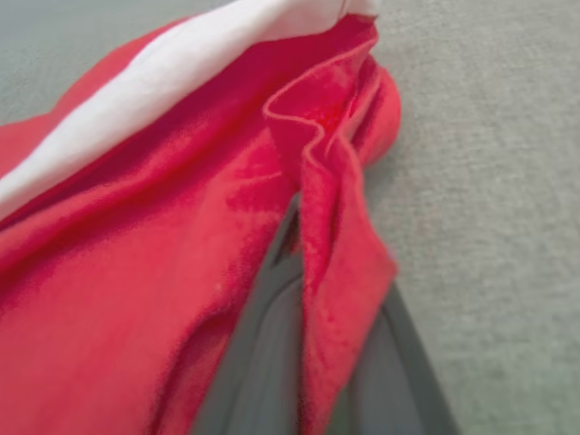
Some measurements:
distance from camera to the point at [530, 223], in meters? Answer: About 0.101m.
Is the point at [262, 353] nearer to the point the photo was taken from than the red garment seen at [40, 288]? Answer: Yep.
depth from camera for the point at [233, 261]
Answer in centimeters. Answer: I'd estimate 10.2cm.
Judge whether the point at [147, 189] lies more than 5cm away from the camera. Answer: Yep.
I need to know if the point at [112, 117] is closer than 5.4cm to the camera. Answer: Nope.
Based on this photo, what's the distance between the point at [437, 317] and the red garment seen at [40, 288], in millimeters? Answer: My estimate is 103mm.
